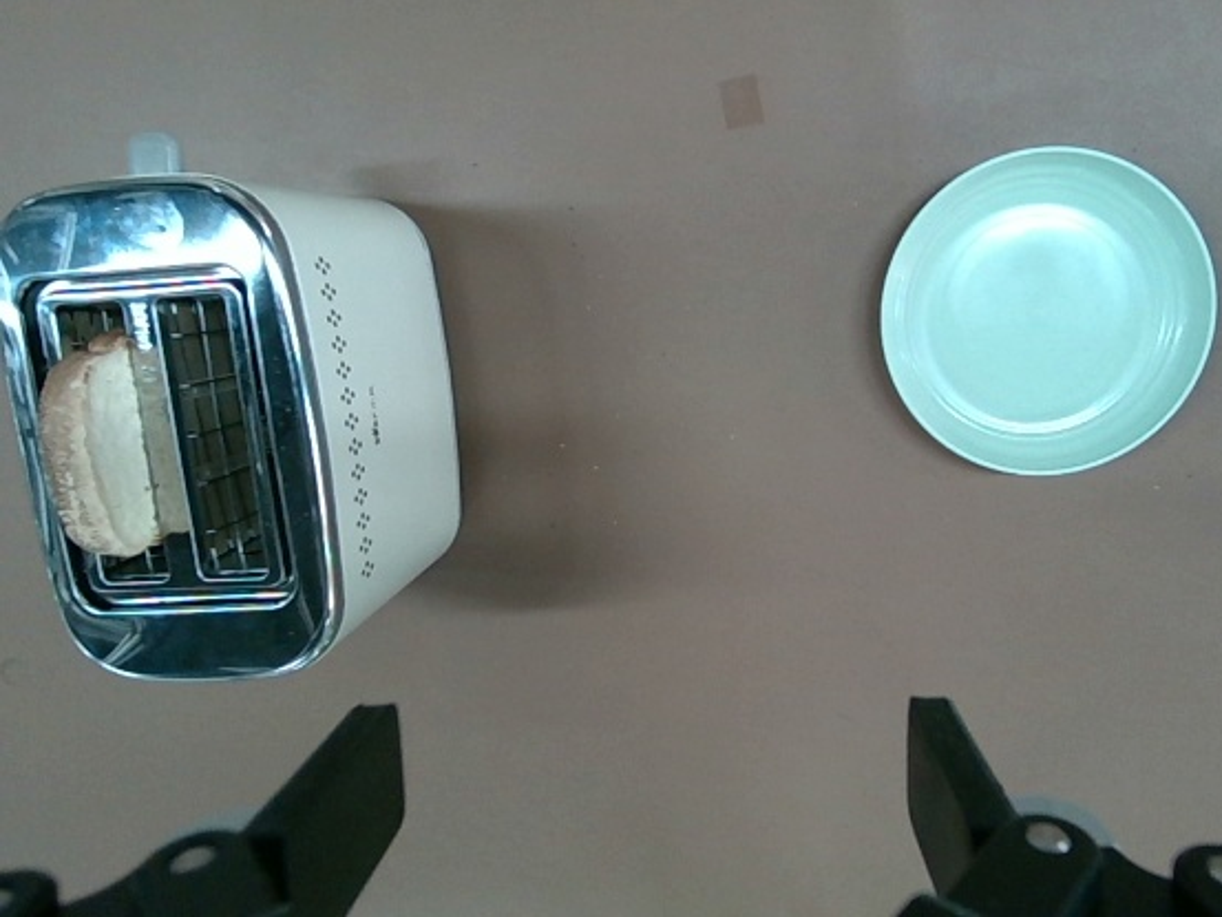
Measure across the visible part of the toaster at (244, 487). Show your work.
Real size ≈ 24.2 cm
Edges: (198, 174), (272, 673)
Size in the image = √((272 − 198)² + (673 − 174)²) = 504 px
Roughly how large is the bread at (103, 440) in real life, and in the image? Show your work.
Real size ≈ 9.6 cm
Edges: (78, 353), (138, 554)
Size in the image = √((138 − 78)² + (554 − 353)²) = 210 px
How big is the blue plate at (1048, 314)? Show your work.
Real size ≈ 20.0 cm
Edges: (882, 311), (1214, 311)
Size in the image = 1214 − 882 = 332 px
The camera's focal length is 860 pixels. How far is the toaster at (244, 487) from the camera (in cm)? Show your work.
Distance = focal length × real size ÷ size in the image = 860 × 24.2 ÷ 504 = 41.3 cm
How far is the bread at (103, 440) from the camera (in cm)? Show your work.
Distance = focal length × real size ÷ size in the image = 860 × 9.6 ÷ 210 = 39.3 cm
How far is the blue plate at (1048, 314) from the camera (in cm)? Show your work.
Distance = focal length × real size ÷ size in the image = 860 × 20.0 ÷ 332 = 51.8 cm
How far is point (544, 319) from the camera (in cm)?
56.7
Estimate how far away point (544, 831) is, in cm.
62.9
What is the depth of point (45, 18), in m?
0.562
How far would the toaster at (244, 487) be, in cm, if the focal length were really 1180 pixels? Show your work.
Distance = focal length × real size ÷ size in the image = 1180 × 24.2 ÷ 504 = 56.7 cm
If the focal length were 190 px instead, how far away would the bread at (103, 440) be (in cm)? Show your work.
Distance = focal length × real size ÷ size in the image = 190 × 9.6 ÷ 210 = 8.7 cm
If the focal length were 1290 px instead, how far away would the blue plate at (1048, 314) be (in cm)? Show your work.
Distance = focal length × real size ÷ size in the image = 1290 × 20.0 ÷ 332 = 77.7 cm
